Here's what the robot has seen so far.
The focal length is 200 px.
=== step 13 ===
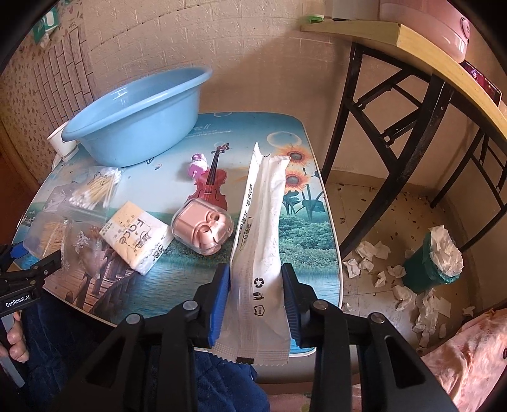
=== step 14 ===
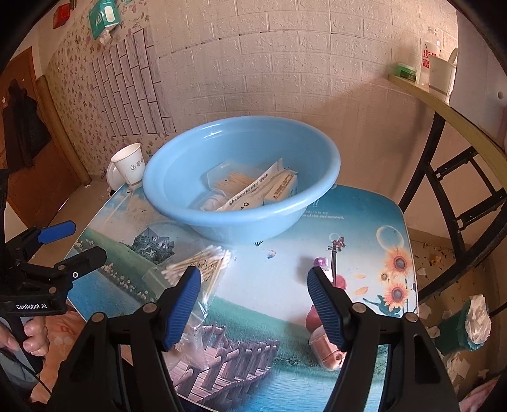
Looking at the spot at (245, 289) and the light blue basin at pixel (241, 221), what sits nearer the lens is the light blue basin at pixel (241, 221).
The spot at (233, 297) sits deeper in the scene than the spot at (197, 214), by 4.6 cm.
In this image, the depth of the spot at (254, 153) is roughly 34.0 cm.
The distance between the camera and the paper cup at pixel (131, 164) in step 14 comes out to 32.7 cm.
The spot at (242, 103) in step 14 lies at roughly 64.1 cm from the camera.
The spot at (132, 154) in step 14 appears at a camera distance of 31.5 cm.
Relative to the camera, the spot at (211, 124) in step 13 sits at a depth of 29.3 cm.
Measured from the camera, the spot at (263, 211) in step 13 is 13.7 cm away.
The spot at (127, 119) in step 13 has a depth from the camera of 15.7 cm.
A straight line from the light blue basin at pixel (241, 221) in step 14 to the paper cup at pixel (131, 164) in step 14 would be 31.6 cm long.
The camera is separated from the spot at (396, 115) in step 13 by 55.3 cm.
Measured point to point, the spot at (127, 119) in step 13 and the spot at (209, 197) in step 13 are 13.0 cm apart.
